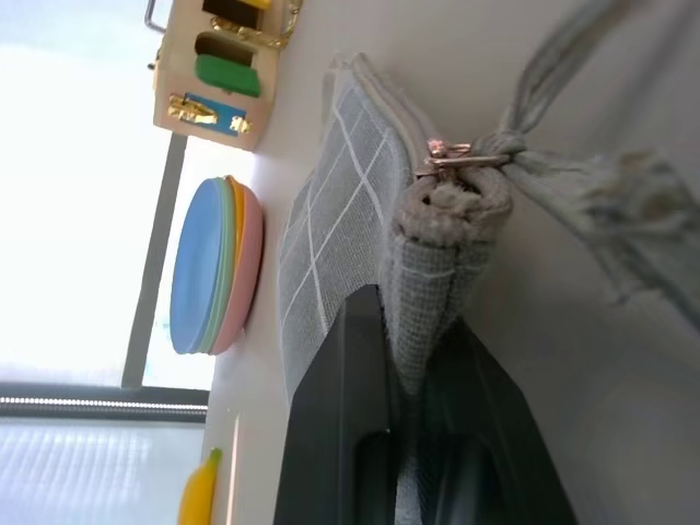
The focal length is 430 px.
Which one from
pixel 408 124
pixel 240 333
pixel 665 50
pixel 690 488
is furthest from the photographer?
pixel 240 333

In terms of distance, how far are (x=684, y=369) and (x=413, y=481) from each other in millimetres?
49

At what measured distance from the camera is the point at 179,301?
486 millimetres

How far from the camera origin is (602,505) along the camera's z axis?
0.247ft

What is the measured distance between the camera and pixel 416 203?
0.064 m

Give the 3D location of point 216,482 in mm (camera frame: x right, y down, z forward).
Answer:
(-137, 226, 446)

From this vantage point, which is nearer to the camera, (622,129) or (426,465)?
(426,465)

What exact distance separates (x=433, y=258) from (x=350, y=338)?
1.8cm

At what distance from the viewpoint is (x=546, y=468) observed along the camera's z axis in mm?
57

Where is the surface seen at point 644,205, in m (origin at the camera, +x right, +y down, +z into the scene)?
(0.054, -0.011, 0.077)

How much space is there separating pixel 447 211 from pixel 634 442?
5.2 centimetres

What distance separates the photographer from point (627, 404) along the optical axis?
7.5 cm

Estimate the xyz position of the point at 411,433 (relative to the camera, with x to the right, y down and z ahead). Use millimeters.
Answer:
(10, 26, 66)

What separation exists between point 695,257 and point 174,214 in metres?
0.827

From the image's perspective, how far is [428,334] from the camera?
6.5 cm

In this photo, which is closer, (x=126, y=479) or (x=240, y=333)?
(x=240, y=333)

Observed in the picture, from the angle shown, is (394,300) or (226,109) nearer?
(394,300)

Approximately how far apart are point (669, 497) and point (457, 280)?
0.160 feet

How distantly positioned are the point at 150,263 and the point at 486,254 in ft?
2.714

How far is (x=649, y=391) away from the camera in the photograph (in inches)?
2.88

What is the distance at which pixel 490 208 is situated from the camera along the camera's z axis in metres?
0.063

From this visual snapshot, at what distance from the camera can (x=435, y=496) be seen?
6.5cm

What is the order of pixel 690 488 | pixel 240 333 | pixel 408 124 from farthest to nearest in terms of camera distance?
pixel 240 333
pixel 408 124
pixel 690 488
